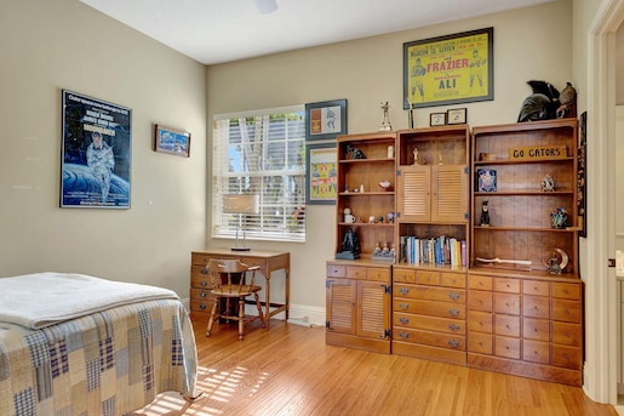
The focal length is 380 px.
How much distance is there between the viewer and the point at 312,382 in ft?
8.90

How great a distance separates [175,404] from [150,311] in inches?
29.1

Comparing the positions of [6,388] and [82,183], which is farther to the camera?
[82,183]

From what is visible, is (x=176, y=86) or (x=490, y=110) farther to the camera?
(x=176, y=86)

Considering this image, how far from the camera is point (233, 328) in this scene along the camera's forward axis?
3947mm

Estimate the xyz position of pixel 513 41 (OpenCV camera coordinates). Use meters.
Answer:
(1.76, -1.45, 3.25)

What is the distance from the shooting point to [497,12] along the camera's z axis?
330 centimetres

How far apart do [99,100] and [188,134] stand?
1.10 m

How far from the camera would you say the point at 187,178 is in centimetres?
448

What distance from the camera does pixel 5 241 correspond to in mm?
2827

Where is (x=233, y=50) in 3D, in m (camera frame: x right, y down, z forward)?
(-0.88, -1.76, 4.24)

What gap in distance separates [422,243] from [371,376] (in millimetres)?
1206

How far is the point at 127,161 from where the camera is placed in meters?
3.74

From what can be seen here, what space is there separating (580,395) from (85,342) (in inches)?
116

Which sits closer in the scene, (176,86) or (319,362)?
(319,362)

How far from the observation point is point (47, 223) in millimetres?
3091

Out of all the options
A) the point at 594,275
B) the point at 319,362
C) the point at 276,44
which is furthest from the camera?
the point at 276,44

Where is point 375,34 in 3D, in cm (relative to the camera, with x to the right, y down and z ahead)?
(63, -174, 377)

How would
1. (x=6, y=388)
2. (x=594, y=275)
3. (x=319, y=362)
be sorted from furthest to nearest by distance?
(x=319, y=362) > (x=594, y=275) > (x=6, y=388)

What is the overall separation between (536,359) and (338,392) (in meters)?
1.46

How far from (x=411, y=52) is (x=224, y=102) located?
227 cm

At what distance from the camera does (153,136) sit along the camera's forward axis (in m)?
4.02

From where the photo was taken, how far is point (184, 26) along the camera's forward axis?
12.0ft
